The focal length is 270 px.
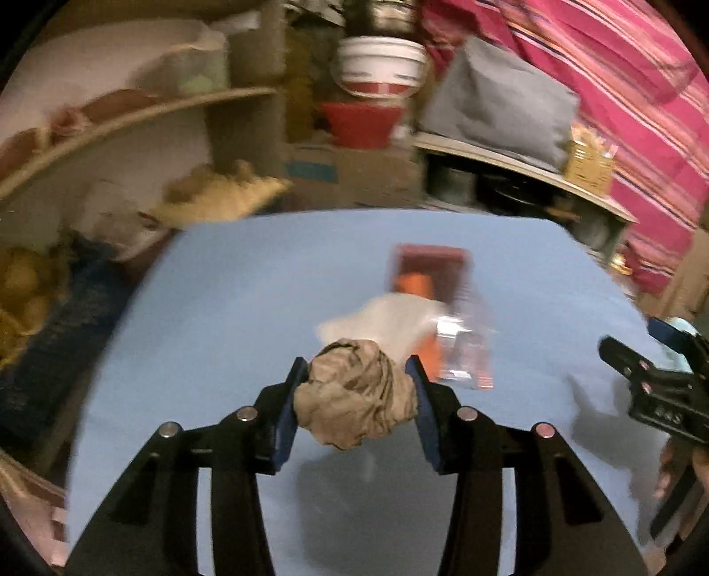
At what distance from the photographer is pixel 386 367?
99 mm

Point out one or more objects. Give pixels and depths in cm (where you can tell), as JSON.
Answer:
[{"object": "crumpled brown paper ball", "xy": [356, 399], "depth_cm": 8.8}, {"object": "white crumpled paper", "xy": [380, 318]}, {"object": "blue table", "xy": [230, 310], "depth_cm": 25.3}, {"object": "dark red box", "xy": [431, 266], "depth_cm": 19.6}]

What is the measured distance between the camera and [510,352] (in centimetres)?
22.1

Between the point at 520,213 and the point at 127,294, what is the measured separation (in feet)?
3.338

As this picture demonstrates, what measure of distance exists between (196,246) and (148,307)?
4.83 inches

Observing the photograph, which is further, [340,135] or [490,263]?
[340,135]

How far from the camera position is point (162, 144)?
0.492 m

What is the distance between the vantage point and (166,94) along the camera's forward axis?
31.3cm

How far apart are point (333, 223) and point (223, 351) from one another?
233 mm

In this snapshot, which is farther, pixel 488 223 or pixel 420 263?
pixel 488 223

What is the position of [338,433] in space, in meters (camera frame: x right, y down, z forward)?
(-0.006, 0.050, 0.086)

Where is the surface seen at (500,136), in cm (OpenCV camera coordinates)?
(44.1, -46.7, 64.0)

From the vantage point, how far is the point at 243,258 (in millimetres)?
317

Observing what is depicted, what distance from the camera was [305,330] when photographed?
0.238 meters

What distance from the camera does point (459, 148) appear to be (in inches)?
25.20

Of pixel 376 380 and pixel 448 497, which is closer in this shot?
pixel 376 380

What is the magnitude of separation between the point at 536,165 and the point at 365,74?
60.2 cm

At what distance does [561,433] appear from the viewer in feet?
0.507
